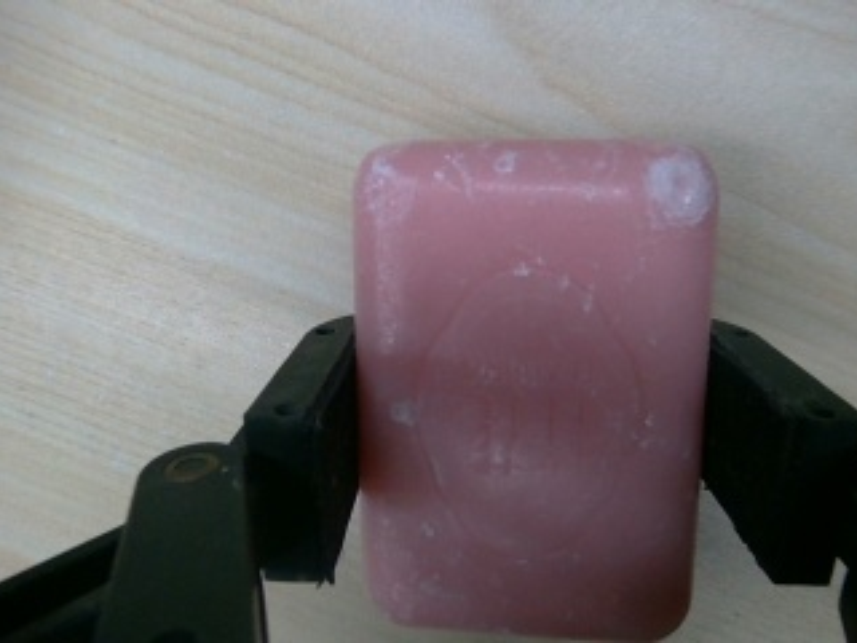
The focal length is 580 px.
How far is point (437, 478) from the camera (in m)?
0.08
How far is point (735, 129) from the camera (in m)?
0.10
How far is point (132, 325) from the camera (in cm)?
12.4
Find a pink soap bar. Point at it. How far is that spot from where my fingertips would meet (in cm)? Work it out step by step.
Where the fingertips would meet: pixel (519, 355), depth ≈ 11.2 cm
Pink soap bar: pixel (534, 242), depth ≈ 7.8 cm
Forward = object depth - fingertip depth = 7.8 - 11.2 = -3.4 cm
Right of the fingertips ≈ -0.1 cm
Down from the fingertips ≈ -1.7 cm
Total distance = √(forward² + right² + down²) = √((-3.4)² + (-0.1)² + (-1.7)²) = 3.8 cm
